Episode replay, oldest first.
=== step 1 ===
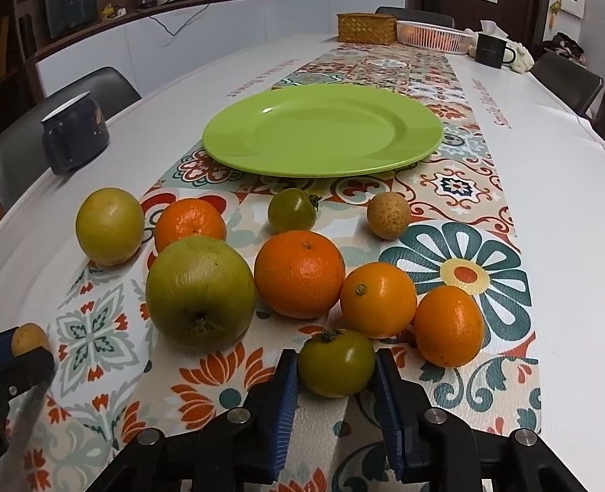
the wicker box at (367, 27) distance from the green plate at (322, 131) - 711 mm
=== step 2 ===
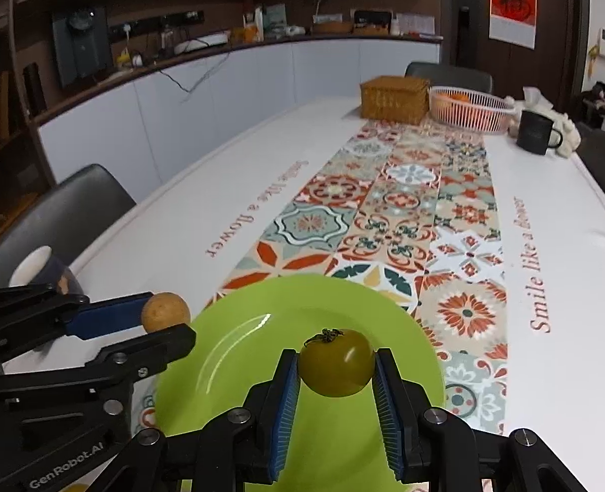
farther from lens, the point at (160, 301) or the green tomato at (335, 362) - the point at (160, 301)
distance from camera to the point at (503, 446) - 55 mm
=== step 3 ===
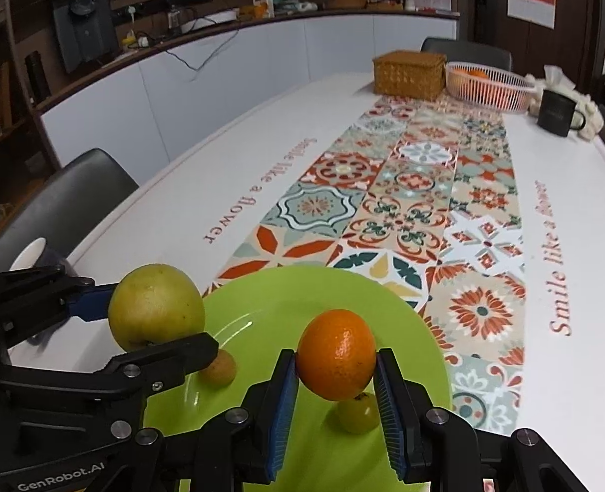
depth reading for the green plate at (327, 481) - 146 mm
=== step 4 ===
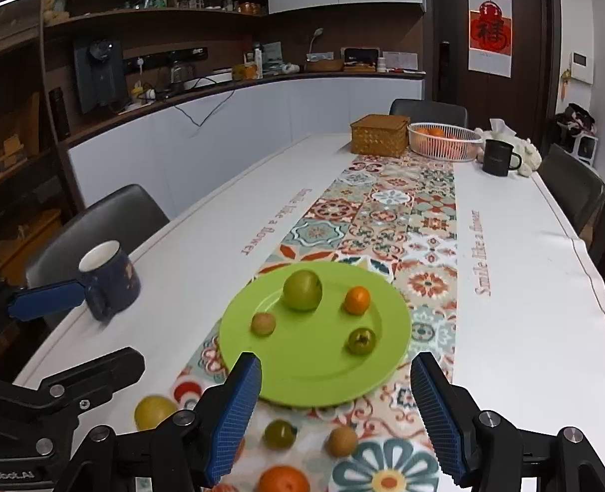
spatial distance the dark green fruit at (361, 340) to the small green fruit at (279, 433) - 126 mm
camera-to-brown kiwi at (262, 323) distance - 335 mm
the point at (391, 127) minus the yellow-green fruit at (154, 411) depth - 632 mm
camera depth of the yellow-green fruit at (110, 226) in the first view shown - 156 mm
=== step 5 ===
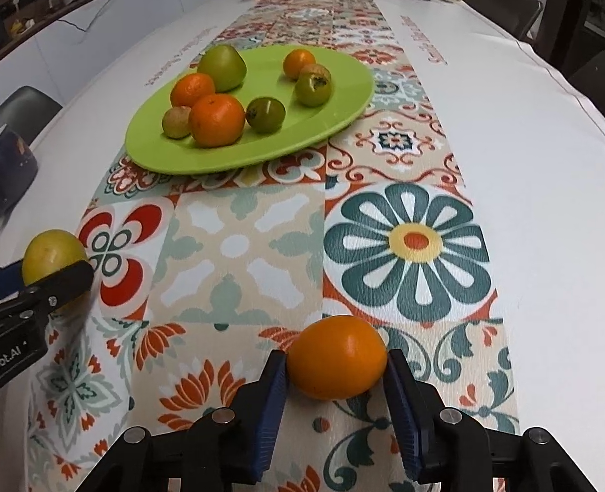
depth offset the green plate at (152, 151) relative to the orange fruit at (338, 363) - 111 mm
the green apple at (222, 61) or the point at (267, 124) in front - the point at (267, 124)
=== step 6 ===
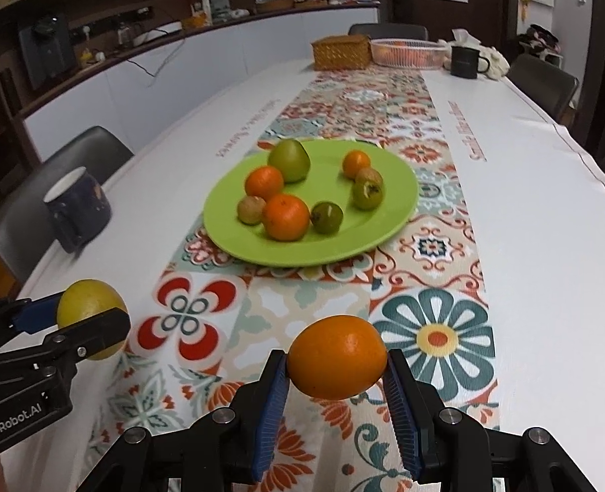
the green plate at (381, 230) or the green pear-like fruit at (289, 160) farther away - the green pear-like fruit
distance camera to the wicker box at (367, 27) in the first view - 718 mm
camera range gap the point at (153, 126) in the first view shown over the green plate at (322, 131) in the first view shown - 90 mm
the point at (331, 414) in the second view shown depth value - 194 mm
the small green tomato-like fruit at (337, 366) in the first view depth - 99 mm
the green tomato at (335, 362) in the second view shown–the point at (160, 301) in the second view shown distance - 98 mm
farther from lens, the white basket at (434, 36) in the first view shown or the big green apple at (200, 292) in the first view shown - the white basket
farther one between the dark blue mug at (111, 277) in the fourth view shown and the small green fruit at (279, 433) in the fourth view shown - the dark blue mug
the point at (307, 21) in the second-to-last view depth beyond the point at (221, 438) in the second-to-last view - 366 mm
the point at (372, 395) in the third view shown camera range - 165 mm
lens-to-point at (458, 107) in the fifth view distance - 236 mm
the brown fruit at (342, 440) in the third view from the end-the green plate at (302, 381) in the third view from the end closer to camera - the brown fruit
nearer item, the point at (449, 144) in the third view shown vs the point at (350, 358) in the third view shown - the point at (350, 358) in the third view shown
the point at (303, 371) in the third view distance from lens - 109 mm
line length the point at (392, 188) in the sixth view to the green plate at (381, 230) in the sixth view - 71 mm
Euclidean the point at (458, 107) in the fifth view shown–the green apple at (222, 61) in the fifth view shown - 218 mm
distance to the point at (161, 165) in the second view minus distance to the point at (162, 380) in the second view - 867 mm
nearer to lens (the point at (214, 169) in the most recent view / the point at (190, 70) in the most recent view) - the point at (214, 169) in the most recent view
